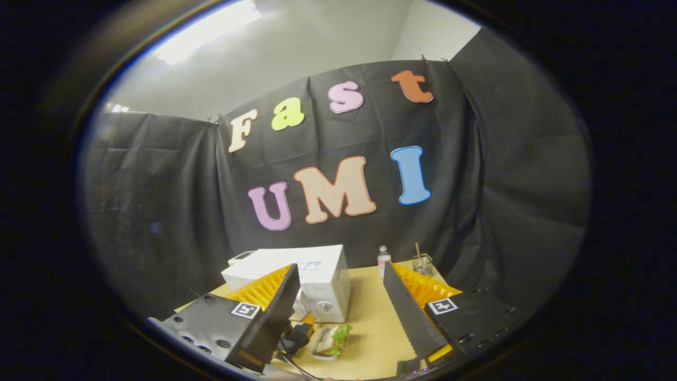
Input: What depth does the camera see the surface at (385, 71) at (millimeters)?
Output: 711 mm.
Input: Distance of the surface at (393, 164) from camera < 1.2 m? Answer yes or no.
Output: Yes.
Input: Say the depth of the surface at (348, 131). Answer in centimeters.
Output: 80.0 cm.
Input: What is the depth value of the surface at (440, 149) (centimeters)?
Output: 71.2 cm.
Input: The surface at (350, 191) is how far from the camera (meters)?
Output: 0.821 m.
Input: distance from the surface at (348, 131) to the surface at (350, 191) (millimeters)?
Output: 338 mm.
